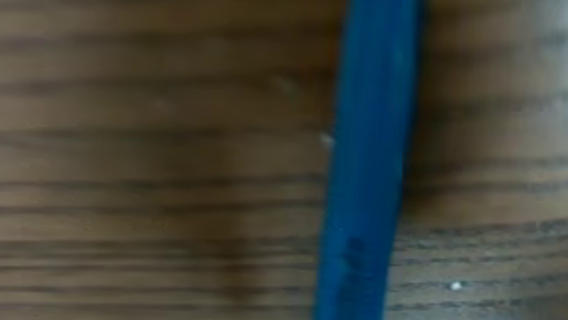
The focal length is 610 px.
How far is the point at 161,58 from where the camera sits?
0.106 m

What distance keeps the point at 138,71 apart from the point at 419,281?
0.059 m

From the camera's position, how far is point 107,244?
120mm

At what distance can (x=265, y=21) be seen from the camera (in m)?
0.098

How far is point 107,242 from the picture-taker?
120mm

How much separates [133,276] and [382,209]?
2.17 inches

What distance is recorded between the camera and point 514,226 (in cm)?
9.5

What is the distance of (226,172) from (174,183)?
0.010 meters

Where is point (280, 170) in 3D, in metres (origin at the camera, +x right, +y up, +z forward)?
(0.000, -0.002, 0.105)

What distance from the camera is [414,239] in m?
0.101

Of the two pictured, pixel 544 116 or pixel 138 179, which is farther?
pixel 138 179

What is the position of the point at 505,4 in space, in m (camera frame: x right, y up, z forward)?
(0.032, 0.023, 0.086)

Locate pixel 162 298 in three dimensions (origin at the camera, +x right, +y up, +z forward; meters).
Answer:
(-0.022, -0.027, 0.120)

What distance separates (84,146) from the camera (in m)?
0.115

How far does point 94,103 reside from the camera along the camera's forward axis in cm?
11.2

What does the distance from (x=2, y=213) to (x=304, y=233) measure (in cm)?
5.8

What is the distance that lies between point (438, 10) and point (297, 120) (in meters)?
0.029

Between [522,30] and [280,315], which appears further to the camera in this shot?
[280,315]

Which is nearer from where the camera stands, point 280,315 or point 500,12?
point 500,12

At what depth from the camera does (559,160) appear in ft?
0.295
